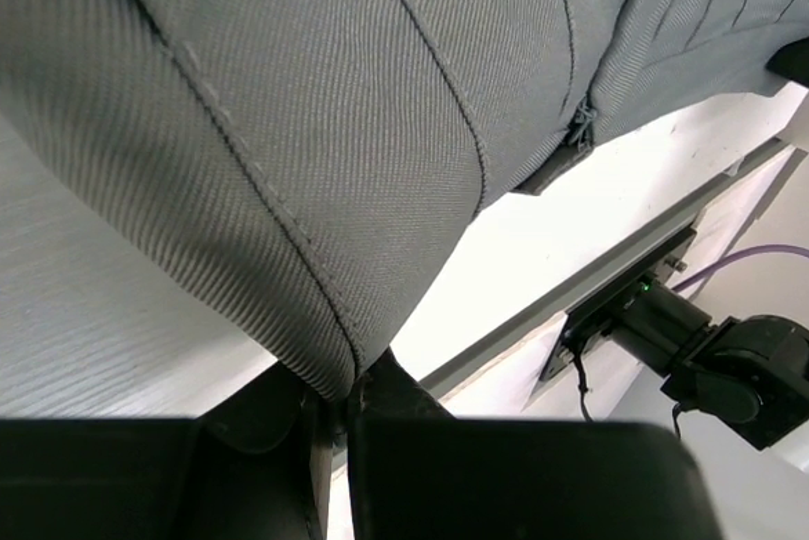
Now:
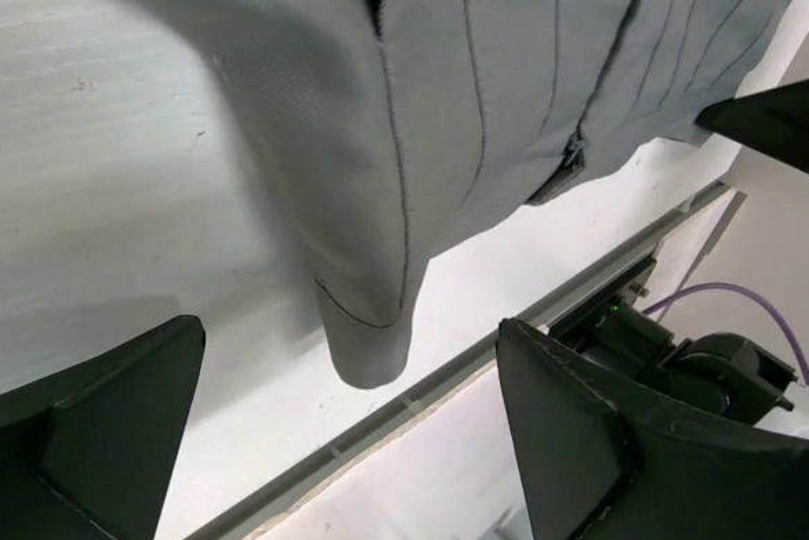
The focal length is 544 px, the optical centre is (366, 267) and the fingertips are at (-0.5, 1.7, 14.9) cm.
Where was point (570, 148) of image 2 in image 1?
[578, 121]
